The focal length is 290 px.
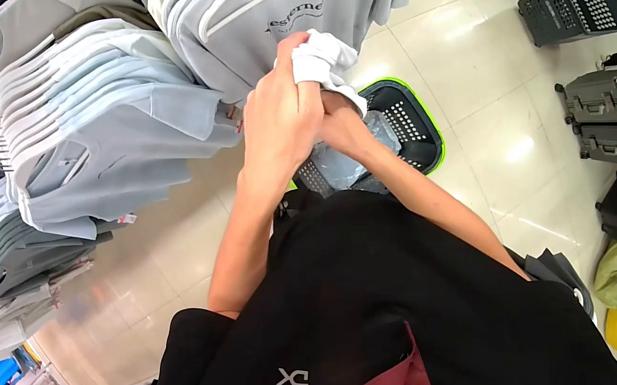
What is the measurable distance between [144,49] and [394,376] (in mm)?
617

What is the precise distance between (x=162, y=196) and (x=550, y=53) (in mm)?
2622

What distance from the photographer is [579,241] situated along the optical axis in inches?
64.76

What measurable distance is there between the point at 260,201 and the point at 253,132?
0.205 feet

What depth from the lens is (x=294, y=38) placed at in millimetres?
244

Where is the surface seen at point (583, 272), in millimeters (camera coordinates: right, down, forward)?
(2462, 656, 1648)

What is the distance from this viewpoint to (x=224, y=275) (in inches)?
12.41

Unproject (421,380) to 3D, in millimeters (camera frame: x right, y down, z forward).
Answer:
(82, 138, 169)

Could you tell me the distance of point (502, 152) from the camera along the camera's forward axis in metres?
1.481

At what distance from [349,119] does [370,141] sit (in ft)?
0.128

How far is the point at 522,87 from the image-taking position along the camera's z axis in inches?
57.31

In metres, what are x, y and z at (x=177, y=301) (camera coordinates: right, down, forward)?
(-0.863, 0.690, 1.659)

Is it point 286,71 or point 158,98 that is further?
point 158,98

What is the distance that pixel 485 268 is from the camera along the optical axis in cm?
26.8

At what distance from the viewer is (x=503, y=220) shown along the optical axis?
153.5 centimetres

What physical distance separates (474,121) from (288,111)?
1581 millimetres

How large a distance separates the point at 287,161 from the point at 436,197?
0.214 meters

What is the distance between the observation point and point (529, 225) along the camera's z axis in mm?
1541

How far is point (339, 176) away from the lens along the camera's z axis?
146.1 cm
